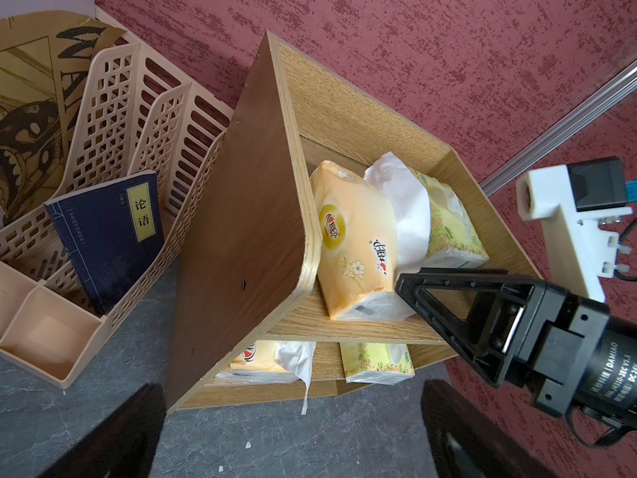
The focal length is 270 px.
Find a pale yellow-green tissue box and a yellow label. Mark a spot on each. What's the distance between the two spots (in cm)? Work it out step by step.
Pale yellow-green tissue box: pixel (373, 362), depth ≈ 34.9 cm
Yellow label: pixel (139, 197), depth ≈ 39.5 cm
Difference in the image plane ≈ 38.5 cm
Depth difference = 39.5 - 34.9 = 4.6 cm
Distance = √(difference in the image plane² + depth difference²) = √(38.5² + 4.6²) = 38.8 cm
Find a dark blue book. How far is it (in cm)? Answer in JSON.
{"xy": [106, 221], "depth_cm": 37.0}
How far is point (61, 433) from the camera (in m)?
0.334
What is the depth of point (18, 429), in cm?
31.9
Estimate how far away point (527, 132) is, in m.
0.688
